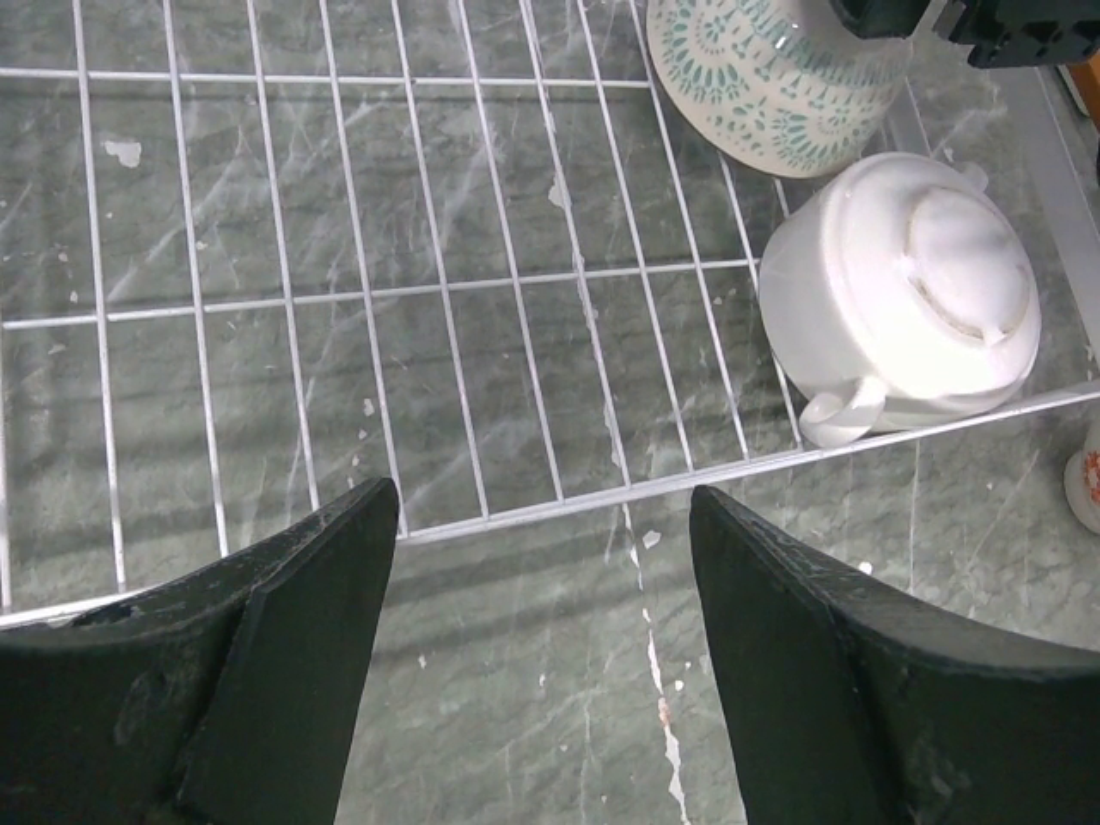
> Grasp planning: width of the small handle in centimetres?
1.9 cm.
> What's the z-distance of the small handle from the camera in centimetres?
24.2 cm.
> What's the physical length of the small handle in centimetres?
3.1 cm.
